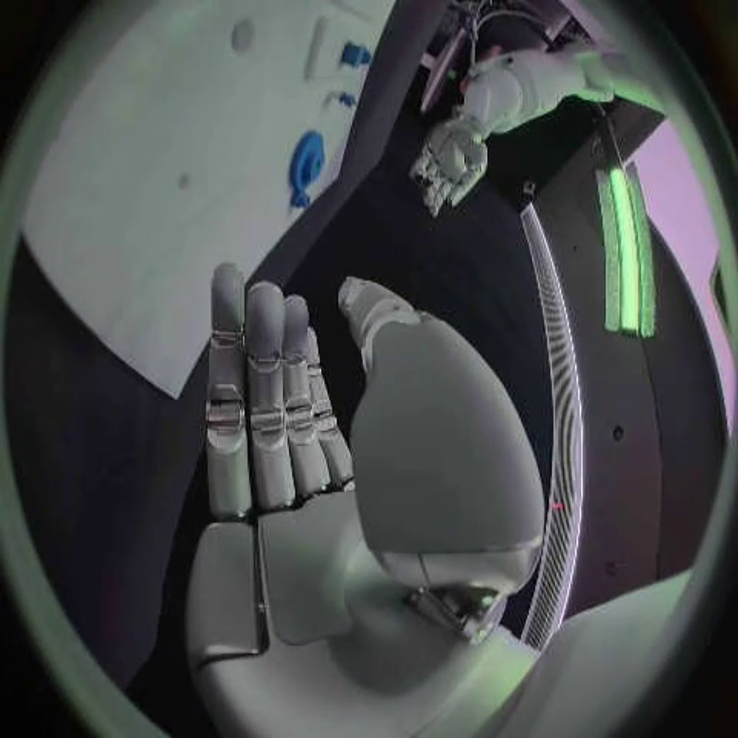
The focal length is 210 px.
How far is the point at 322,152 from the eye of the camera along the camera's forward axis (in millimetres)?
195

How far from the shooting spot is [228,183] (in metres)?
0.115

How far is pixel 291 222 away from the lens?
0.259 m

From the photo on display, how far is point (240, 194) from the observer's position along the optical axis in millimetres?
135

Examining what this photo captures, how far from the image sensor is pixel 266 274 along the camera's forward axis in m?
0.265
